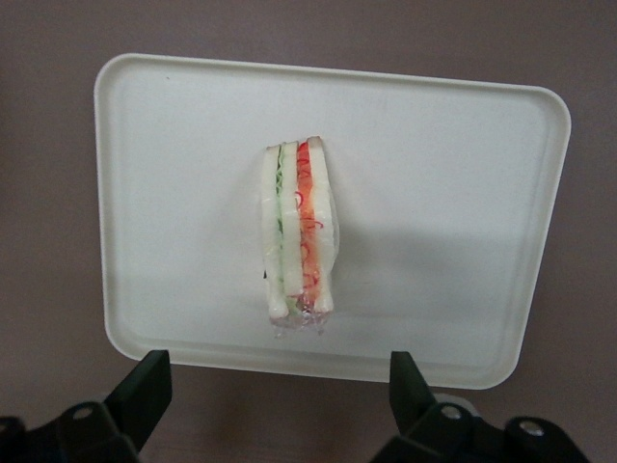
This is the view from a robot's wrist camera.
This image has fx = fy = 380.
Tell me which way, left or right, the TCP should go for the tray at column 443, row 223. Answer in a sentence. To center on the tray at column 443, row 223, the arm must translate right.
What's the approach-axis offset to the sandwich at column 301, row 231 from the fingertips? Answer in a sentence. Along the tool axis, the sandwich at column 301, row 231 sits beyond the tool tip by 99 millimeters.
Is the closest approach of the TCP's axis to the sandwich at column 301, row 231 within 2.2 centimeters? No
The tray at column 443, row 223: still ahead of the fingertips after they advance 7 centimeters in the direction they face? Yes
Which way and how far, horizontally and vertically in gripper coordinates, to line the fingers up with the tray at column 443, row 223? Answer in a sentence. Move the gripper 126 millimeters to the right and 37 millimeters up.
